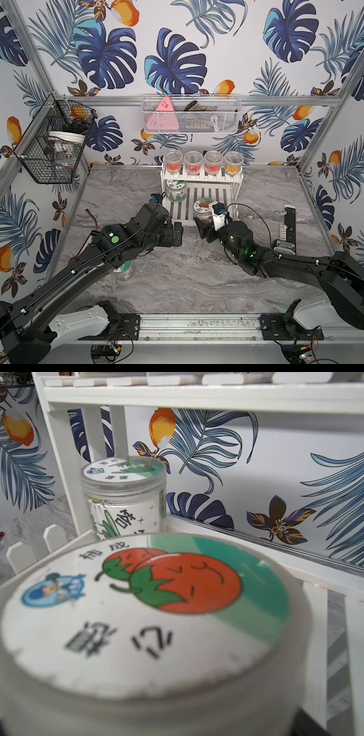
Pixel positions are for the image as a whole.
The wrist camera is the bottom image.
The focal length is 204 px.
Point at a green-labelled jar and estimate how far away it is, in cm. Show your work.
Position in the image: (125, 498)
Opposite edges: (87, 500), (165, 490)
Span in pixels = √((165 - 87)² + (500 - 490)²) = 79 px
Real span ≈ 7.2 cm
Distance from the camera = focal length × real span / span in pixels = 204 × 7.2 / 79 = 18.6 cm
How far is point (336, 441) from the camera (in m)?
0.354
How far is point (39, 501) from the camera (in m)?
0.665
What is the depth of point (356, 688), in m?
0.131
